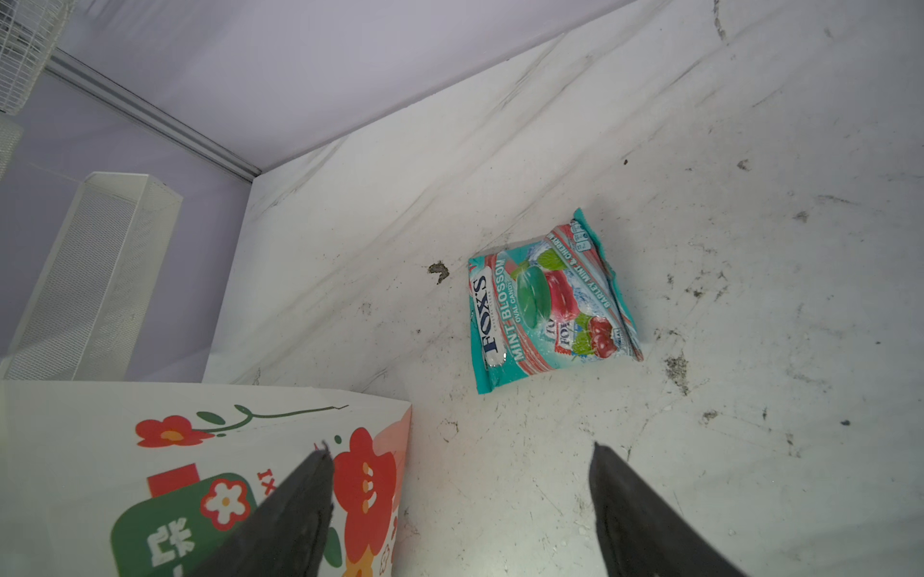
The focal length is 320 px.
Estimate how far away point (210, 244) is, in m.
0.678
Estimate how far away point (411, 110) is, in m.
0.516
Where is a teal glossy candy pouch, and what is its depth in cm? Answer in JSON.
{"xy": [550, 313], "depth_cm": 27.7}
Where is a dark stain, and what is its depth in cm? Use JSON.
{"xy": [438, 267], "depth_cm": 40.4}
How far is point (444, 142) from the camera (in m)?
0.458
